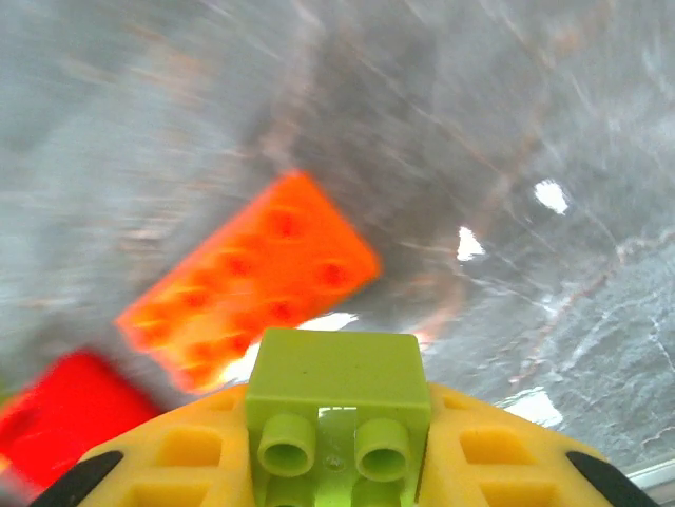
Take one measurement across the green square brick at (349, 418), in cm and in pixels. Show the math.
Real size ≈ 3.1 cm
Opposite edges: (247, 418), (429, 418)
Apparent size = 429 - 247 = 182 px
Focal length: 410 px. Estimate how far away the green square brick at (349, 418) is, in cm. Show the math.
Depth = focal length * real size / apparent size = 410 * 3.1 / 182 = 7.0 cm
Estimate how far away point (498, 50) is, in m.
0.089
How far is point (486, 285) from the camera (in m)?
0.110
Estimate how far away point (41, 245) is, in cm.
11.4
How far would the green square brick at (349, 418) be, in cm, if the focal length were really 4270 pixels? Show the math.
Depth = focal length * real size / apparent size = 4270 * 3.1 / 182 = 72.7 cm
